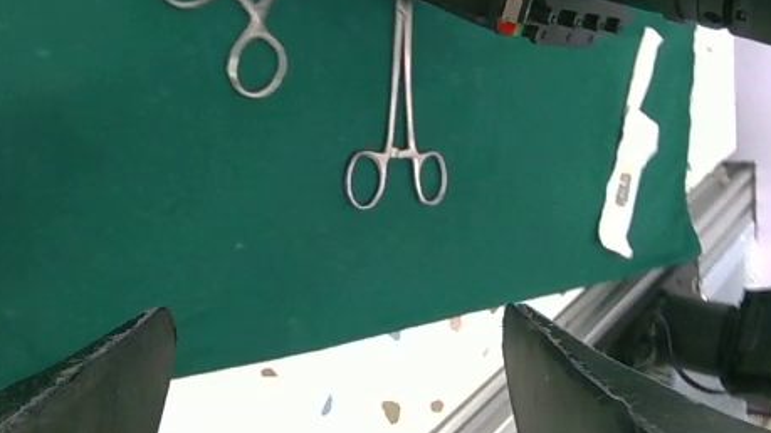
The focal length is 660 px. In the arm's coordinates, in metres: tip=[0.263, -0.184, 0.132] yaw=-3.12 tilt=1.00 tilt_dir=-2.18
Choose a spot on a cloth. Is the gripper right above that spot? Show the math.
Cloth: at (86, 175)
Spot straight below the gripper: (119, 248)
Gap right in the picture: about -0.011 m
Gap up in the picture: about 0.026 m
Picture right, in the arm's axes = (cos(yaw), sin(yaw)) = (cos(-3.12), sin(-3.12)) = (-1.000, -0.022)
Picture up, in the arm's axes = (-sin(yaw), cos(yaw)) = (0.022, -1.000)
Move = gap right * picture right + gap up * picture up = -0.011 * (-1.000, -0.022) + 0.026 * (0.022, -1.000) = (0.012, -0.026) m
New position = tip + move = (0.263, -0.184) + (0.012, -0.026) = (0.275, -0.210) m
Length of the move = sqrt(0.012^2 + (-0.026)^2) = 0.029 m
Lined up (within 0.02 m)? 0.029 >= 0.02, so no
